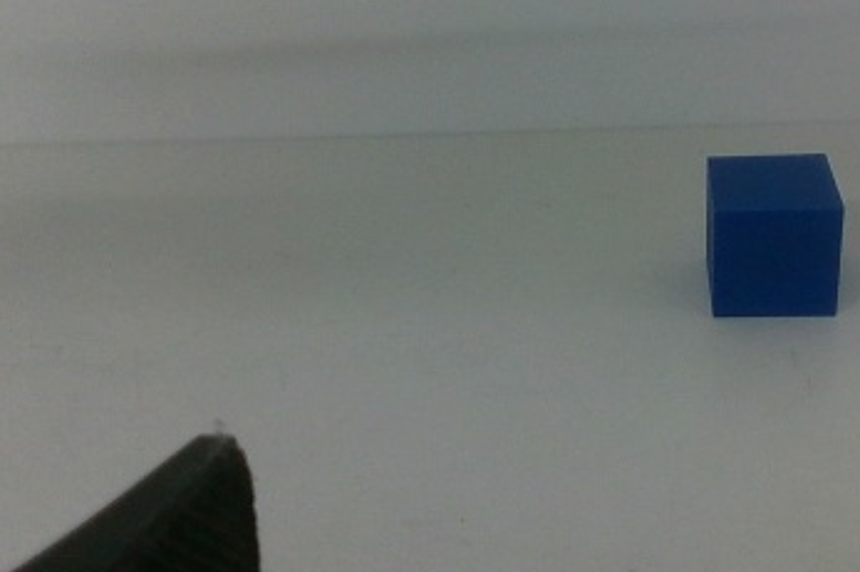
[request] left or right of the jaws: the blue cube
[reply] right
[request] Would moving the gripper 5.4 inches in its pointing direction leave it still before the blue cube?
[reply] yep
